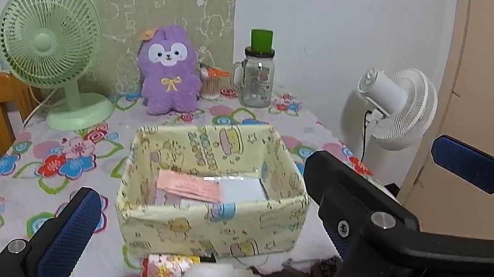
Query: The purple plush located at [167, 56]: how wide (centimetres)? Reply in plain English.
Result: Measured across, the purple plush located at [167, 56] comes to 12.3 centimetres.
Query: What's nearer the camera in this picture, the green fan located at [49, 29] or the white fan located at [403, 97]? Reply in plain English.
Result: Of the green fan located at [49, 29] and the white fan located at [403, 97], nearest the camera position is the green fan.
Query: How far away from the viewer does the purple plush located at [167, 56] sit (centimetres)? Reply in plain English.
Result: The estimated depth of the purple plush located at [167, 56] from the camera is 59.1 centimetres.
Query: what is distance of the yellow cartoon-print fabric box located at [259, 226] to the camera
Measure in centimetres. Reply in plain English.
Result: From the lens, the yellow cartoon-print fabric box located at [259, 226] is about 24.9 centimetres away.
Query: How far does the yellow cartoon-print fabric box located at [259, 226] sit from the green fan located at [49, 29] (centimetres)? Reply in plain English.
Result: The green fan located at [49, 29] and the yellow cartoon-print fabric box located at [259, 226] are 44.1 centimetres apart.
